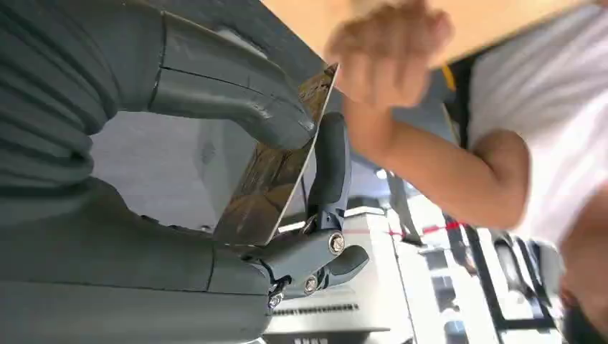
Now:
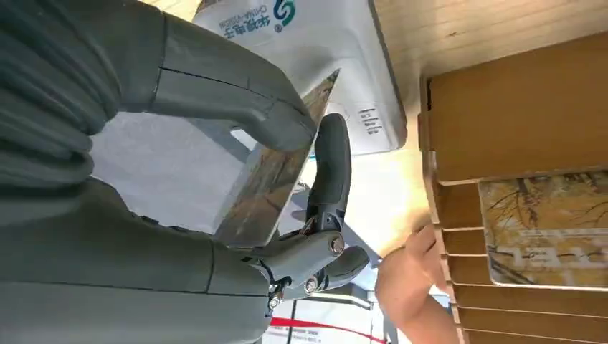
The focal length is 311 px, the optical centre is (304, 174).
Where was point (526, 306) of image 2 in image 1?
out of view
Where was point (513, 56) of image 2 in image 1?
out of view
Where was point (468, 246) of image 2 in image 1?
out of view
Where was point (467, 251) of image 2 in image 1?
out of view
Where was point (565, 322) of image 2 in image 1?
out of view
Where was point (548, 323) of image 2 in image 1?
out of view
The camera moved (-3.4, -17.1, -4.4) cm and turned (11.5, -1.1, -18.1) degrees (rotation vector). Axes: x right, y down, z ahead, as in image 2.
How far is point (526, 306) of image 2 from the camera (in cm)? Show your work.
Same point in image 1: out of view, so can't triangulate
Depth by eye ≈ 19.2 cm
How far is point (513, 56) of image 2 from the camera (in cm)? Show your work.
Same point in image 1: out of view, so can't triangulate
Depth by eye ≈ 17.3 cm
